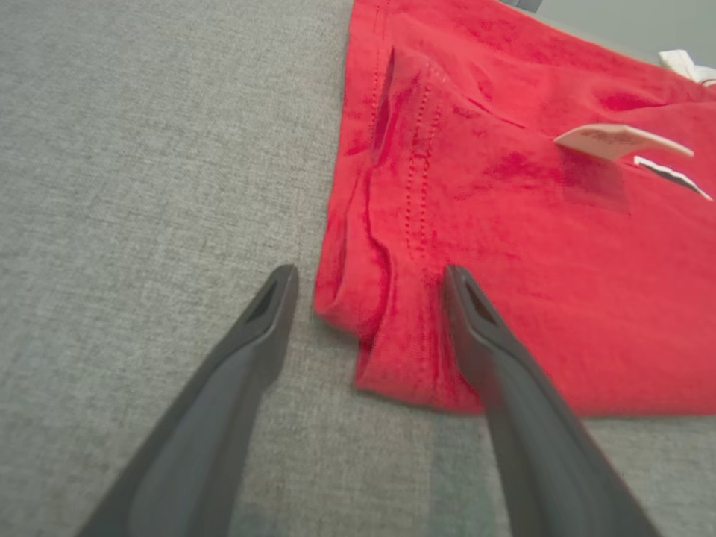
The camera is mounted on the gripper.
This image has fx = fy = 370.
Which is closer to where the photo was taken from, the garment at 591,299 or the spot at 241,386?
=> spot at 241,386
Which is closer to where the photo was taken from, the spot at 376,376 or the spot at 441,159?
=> spot at 376,376
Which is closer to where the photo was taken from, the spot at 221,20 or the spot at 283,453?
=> spot at 283,453
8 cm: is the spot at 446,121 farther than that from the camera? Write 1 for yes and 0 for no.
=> 1
